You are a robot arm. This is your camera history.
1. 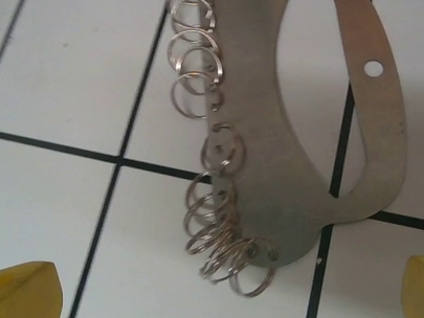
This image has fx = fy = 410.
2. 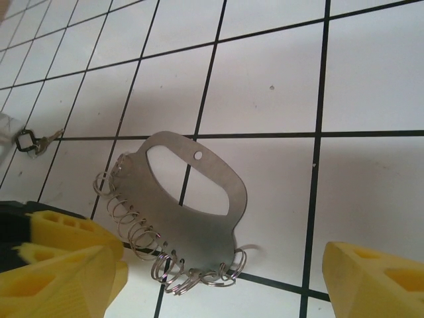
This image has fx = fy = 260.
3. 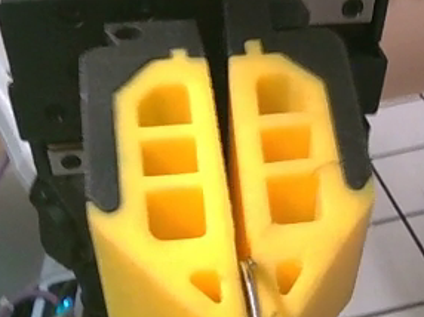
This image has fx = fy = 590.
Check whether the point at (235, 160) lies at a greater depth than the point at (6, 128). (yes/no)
No
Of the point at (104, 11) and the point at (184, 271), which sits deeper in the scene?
The point at (104, 11)
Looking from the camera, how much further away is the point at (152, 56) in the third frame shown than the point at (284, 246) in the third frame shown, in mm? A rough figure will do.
21 mm
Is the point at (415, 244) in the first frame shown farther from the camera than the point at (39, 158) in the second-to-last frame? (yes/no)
No
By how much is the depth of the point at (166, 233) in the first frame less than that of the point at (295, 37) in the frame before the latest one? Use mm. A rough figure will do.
30 mm
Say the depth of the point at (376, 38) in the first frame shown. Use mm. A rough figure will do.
175 mm
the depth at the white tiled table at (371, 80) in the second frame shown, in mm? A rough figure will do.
175 mm
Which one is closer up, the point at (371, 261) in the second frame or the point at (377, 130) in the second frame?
The point at (371, 261) in the second frame
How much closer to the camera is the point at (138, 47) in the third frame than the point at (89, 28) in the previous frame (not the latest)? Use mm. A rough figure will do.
262 mm
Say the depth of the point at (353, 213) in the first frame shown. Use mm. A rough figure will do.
162 mm
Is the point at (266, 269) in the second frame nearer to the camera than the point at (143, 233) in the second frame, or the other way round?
The point at (266, 269) in the second frame
